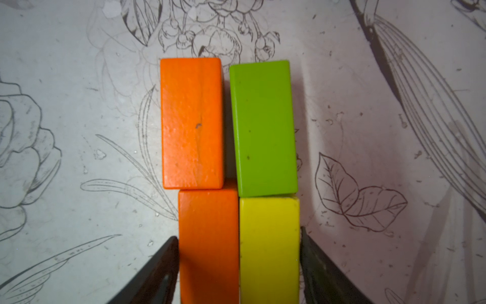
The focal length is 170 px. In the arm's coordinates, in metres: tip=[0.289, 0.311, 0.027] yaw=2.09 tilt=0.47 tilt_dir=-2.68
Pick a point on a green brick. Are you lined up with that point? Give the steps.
Green brick: at (264, 128)
Where the gripper would land: (239, 246)
Offset right in the picture ≈ 0.011 m
Offset up in the picture ≈ 0.059 m
Picture right, in the arm's axes = (cos(yaw), sin(yaw)) = (cos(2.09), sin(2.09)) = (-0.496, 0.868)
Picture up, in the arm's axes = (-sin(yaw), cos(yaw)) = (-0.868, -0.496)
Move = offset right × picture right + offset up × picture up = 0.011 × (-0.496, 0.868) + 0.059 × (-0.868, -0.496) = (-0.057, -0.020) m
New position = tip + move = (0.289, 0.311) + (-0.057, -0.020) = (0.232, 0.291) m
Length of the move = √((-0.057)² + (-0.020)²) = 0.060 m
Lined up (within 0.02 m)? 0.060 ≥ 0.02, so no
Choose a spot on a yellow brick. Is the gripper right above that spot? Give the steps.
Yellow brick: at (269, 247)
Where the gripper would land: (239, 246)
Offset right in the picture ≈ 0.014 m
Offset up in the picture ≈ 0.005 m
Picture right, in the arm's axes = (cos(yaw), sin(yaw)) = (cos(2.09), sin(2.09)) = (-0.496, 0.868)
Picture up, in the arm's axes = (-sin(yaw), cos(yaw)) = (-0.868, -0.496)
Move = offset right × picture right + offset up × picture up = 0.014 × (-0.496, 0.868) + 0.005 × (-0.868, -0.496) = (-0.011, 0.010) m
New position = tip + move = (0.289, 0.311) + (-0.011, 0.010) = (0.278, 0.321) m
Length of the move = √((-0.011)² + 0.010²) = 0.015 m
Lined up (within 0.02 m)? 0.015 < 0.02, so yes
